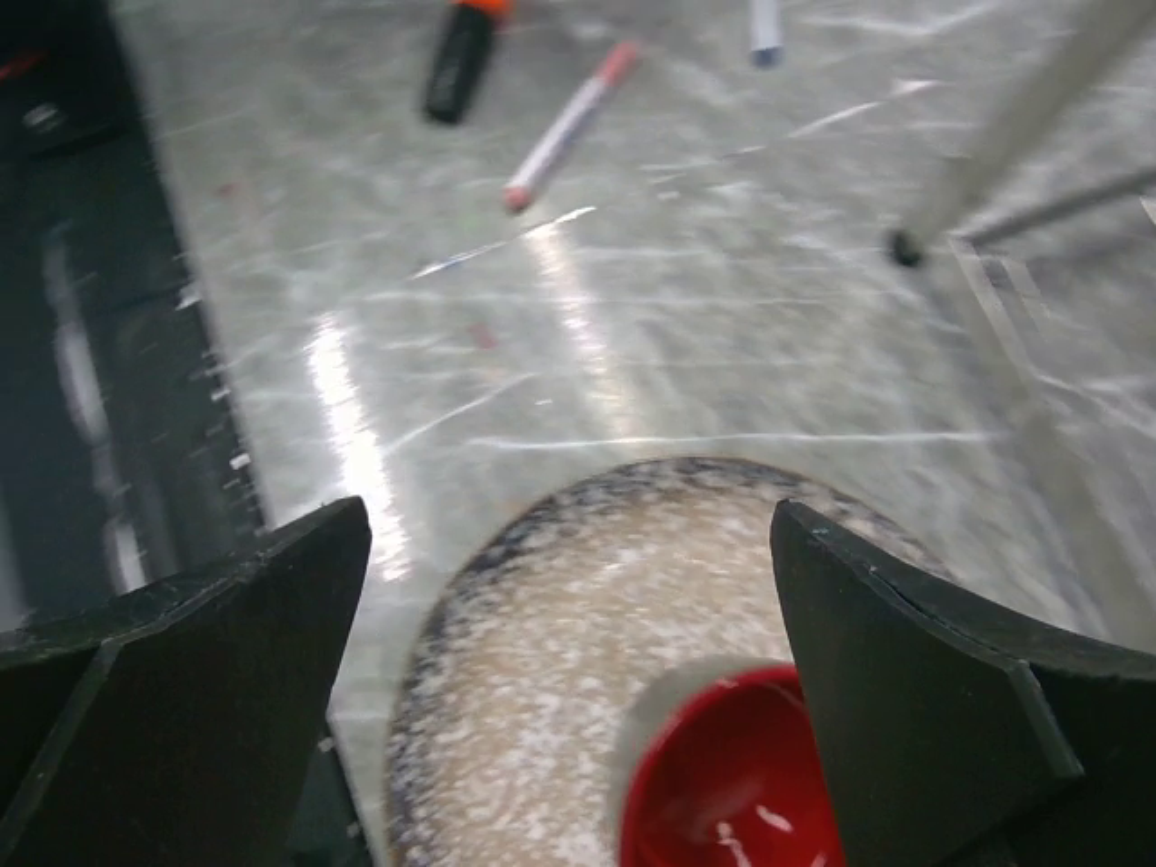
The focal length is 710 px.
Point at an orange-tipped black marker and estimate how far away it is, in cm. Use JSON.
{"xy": [459, 80], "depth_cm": 39.5}
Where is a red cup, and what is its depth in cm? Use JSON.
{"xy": [728, 793], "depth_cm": 29.1}
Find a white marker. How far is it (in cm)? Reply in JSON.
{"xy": [519, 194], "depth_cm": 38.6}
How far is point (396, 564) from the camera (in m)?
0.34
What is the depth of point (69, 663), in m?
0.07
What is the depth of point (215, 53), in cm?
41.8
